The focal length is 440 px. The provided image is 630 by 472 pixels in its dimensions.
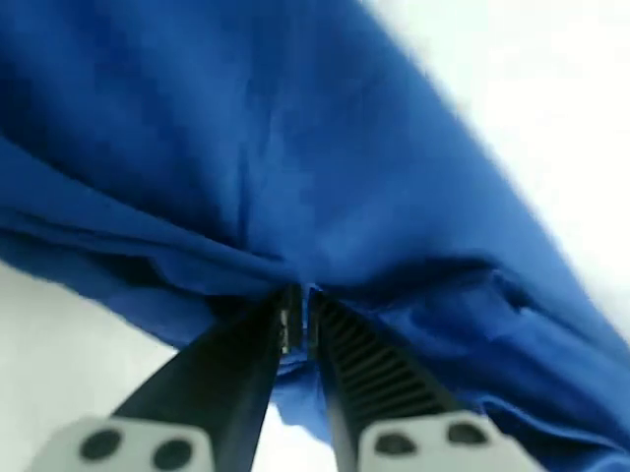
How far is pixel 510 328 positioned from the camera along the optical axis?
13.8 cm

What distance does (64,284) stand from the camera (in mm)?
136

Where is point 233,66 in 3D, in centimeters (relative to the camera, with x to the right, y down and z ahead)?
(-2.5, -4.5, 11.9)

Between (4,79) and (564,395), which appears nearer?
(4,79)

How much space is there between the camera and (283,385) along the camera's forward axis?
14.5cm

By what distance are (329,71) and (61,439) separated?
100 millimetres

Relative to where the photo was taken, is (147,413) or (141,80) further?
(141,80)

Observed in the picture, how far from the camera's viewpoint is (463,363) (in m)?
0.145

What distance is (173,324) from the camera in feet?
0.452

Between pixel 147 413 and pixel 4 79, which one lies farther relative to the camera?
pixel 4 79

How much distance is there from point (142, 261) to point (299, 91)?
0.225 ft

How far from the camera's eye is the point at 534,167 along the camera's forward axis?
5.20 inches

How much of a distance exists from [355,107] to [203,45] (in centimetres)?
4.3

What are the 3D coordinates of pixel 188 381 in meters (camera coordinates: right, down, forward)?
(-0.028, 0.029, 0.090)

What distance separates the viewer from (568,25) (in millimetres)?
119

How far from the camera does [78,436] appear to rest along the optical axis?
7.1cm

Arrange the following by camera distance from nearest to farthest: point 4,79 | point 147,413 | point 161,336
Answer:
point 147,413 → point 4,79 → point 161,336

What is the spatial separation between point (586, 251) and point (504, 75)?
0.062 metres

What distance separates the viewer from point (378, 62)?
11.9cm

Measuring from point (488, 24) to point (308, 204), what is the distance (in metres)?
0.068

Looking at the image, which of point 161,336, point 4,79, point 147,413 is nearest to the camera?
point 147,413

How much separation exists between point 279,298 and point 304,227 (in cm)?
2.2

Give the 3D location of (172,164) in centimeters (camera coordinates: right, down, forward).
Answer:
(-4.4, -2.0, 12.7)
